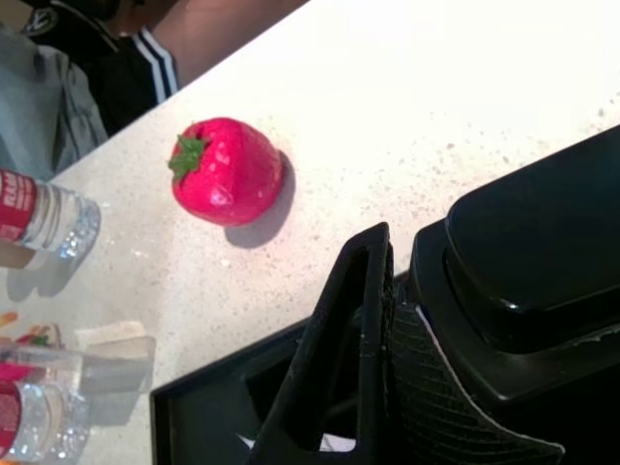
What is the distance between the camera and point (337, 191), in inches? around 18 inches
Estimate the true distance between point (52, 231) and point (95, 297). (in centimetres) around 7 centimetres
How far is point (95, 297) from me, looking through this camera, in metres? around 0.64 metres
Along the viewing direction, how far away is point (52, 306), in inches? around 27 inches
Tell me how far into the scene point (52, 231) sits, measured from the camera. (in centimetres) around 65 centimetres
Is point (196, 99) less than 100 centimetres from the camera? yes
